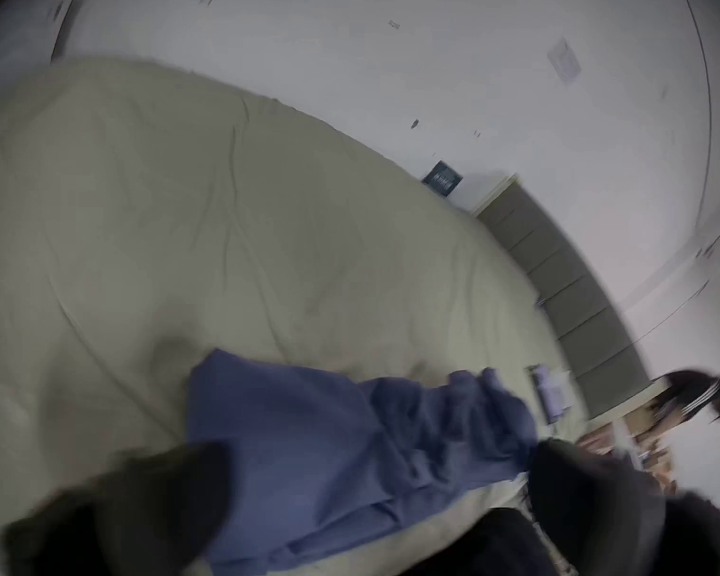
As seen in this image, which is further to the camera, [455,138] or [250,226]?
[455,138]

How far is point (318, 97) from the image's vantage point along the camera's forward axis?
857 mm

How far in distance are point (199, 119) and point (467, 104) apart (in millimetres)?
1040

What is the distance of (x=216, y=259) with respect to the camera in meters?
0.27

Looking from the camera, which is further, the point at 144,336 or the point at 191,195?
the point at 191,195

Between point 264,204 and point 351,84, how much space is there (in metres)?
0.79

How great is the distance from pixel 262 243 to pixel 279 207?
0.338 feet

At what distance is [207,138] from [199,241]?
0.816ft

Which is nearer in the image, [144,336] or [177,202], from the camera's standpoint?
[144,336]

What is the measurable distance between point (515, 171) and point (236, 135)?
1.32 metres

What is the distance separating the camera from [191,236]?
25.6 cm

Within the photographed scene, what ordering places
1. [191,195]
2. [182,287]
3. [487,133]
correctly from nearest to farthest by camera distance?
[182,287]
[191,195]
[487,133]

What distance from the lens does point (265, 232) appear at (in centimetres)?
35.2

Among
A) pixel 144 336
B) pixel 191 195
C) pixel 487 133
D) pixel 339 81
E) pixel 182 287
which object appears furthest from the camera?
pixel 487 133

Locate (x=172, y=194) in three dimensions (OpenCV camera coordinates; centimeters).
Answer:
(-22.3, -11.6, 26.3)

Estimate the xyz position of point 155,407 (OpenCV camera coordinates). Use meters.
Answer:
(-0.148, 0.080, 0.144)

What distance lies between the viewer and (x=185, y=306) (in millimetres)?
212

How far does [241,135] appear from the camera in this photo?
1.504 ft

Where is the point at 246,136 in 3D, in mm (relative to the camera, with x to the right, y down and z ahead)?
(-234, -314, 473)

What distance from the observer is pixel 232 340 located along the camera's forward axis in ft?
0.75

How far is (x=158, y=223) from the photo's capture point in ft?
0.76

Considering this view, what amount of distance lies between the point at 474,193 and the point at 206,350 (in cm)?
142.6

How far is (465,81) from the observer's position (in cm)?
85.4
